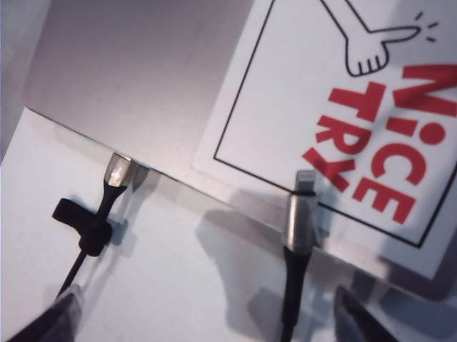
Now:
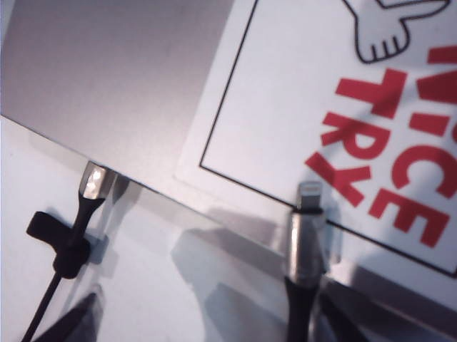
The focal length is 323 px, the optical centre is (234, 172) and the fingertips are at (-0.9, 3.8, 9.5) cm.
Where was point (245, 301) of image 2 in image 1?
[250, 277]
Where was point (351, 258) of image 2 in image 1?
[338, 234]
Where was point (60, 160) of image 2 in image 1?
[83, 153]
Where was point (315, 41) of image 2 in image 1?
[313, 57]
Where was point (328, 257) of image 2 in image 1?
[319, 233]
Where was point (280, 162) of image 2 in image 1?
[281, 155]
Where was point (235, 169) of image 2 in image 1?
[244, 161]
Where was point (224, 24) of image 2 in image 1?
[238, 39]
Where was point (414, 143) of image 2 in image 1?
[390, 141]
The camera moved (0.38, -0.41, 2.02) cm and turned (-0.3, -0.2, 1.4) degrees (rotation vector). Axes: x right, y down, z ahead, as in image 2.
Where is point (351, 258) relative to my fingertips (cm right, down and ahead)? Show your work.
Same point in image 1: (338, 234)
Lens distortion: small
With the camera's turn undone = (338, 234) rotated by (0.3, 0.2, -1.4) degrees = (341, 230)
Disparity in y = 230 - 258 = -28 px
Pixels from centre = 230 - 172 = 58 px
Depth = (focal length · move down - pixels from centre · move ahead) / disparity = (323 · (-0.41) - 58 · 2.02) / (-28) = (-132.43 - 117.16) / (-28) = -249.59 / (-28) = 8.9 cm
Right of the camera = (x - centre x) · depth / focal length = (351 - 234) · 8.9 / 323 = 3.2 cm
Down from the camera = (y - centre y) · depth / focal length = (258 - 172) · 8.9 / 323 = 2.4 cm
From the fingertips = (right, down, depth) - fingertips = (3.2, 2.4, 8.9) - (-0.9, 3.8, 9.5) = (4.1, -1.4, -0.6) cm
Is that point where the fingertips would close? maybe
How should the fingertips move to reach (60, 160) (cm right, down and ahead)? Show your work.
Same point in image 1: (83, 153)
Lens distortion: small
With the camera's turn undone = (83, 153) rotated by (0.3, 0.2, -1.4) degrees = (84, 155)
Disparity in x = 84 - 60 = 24 px
Pixels from centre = 84 - 234 = -150 px
Depth = (focal length · move right - pixels from centre · move ahead) / disparity = (323 · 0.38 - (-150) · 2.02) / 24 = (122.74 - (-303)) / 24 = 425.74 / 24 = 17.7 cm
Right of the camera = (x - centre x) · depth / focal length = (60 - 234) · 17.7 / 323 = -9.5 cm
Down from the camera = (y - centre y) · depth / focal length = (160 - 172) · 17.7 / 323 = -0.7 cm
From the fingertips = (right, down, depth) - fingertips = (-9.5, -0.7, 17.7) - (-0.9, 3.8, 9.5) = (-8.6, -4.5, 8.2) cm
Is that point where the fingertips would close? no
